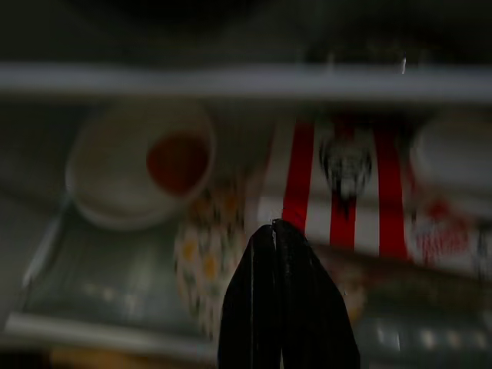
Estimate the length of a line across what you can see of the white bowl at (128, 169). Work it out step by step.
Actual span ≈ 13.1 cm
Edges: (75, 202), (209, 120)
Span in the image = √((209 - 75)² + (202 - 120)²) = 157 px
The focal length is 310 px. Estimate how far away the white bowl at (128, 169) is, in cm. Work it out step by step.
Depth = focal length · actual span / span in the image = 310 · 13.1 / 157 = 25.9 cm
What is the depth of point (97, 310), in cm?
25.5
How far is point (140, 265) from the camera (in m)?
0.27
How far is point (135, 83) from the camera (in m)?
0.09
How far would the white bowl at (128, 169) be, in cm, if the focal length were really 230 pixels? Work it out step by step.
Depth = focal length · actual span / span in the image = 230 · 13.1 / 157 = 19.2 cm
